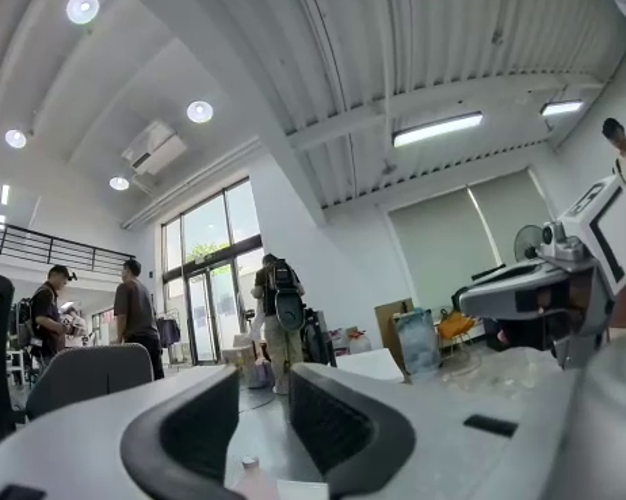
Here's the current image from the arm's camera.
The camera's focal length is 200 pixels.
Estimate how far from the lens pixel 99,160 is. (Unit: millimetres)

Roughly 3439 mm

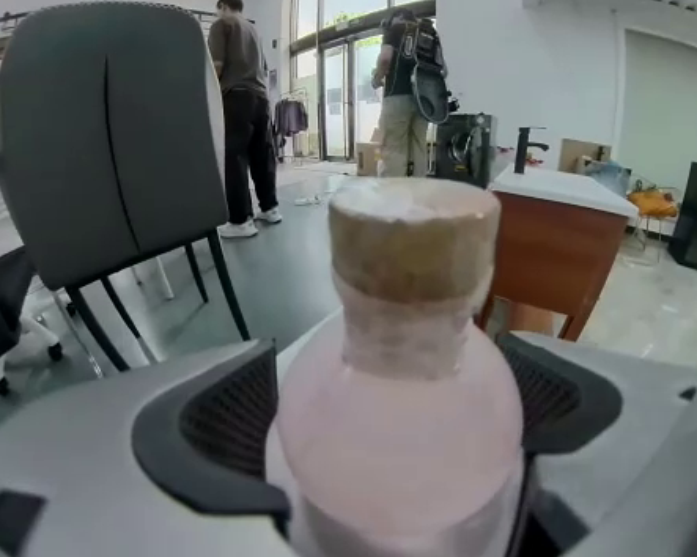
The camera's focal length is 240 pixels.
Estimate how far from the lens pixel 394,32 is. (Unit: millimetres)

Roughly 1112 mm

